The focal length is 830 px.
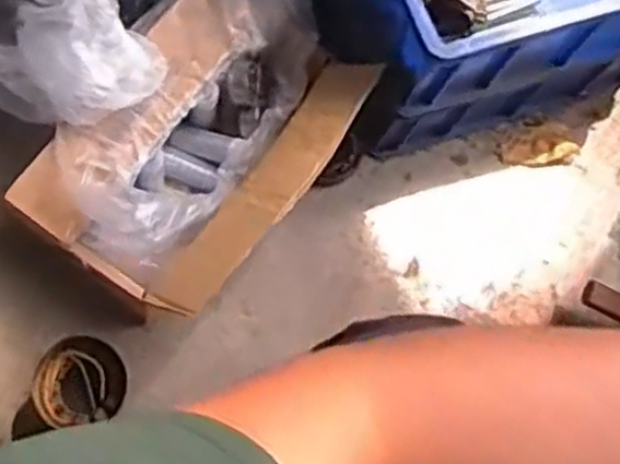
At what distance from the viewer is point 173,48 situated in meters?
0.915

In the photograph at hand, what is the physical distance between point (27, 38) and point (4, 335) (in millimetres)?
335

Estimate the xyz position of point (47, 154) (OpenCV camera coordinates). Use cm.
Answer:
(-28.5, -8.4, 85.8)

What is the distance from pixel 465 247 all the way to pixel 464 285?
46mm

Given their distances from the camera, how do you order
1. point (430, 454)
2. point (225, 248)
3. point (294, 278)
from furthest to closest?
point (294, 278)
point (225, 248)
point (430, 454)

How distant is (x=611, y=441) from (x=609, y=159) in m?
0.737

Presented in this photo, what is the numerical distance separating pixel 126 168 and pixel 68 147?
6.9 centimetres

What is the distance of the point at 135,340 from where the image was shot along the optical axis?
925mm

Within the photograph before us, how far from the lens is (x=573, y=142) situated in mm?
1078

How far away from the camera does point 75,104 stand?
2.691 feet

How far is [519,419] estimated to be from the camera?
42.2 centimetres

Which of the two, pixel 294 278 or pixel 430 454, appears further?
pixel 294 278

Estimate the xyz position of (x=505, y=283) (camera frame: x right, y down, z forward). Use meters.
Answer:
(0.224, 0.055, 1.034)

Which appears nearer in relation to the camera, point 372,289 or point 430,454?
point 430,454

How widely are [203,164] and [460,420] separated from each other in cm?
60.2

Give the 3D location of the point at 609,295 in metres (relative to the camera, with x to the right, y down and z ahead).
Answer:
(0.317, 0.063, 0.965)

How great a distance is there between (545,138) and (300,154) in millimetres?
373

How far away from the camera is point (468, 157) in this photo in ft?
3.497

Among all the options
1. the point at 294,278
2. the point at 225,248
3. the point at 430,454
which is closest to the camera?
the point at 430,454

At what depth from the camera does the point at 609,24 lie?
0.879 m

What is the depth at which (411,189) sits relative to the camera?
1.049 m

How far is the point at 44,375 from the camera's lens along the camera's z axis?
2.687 feet
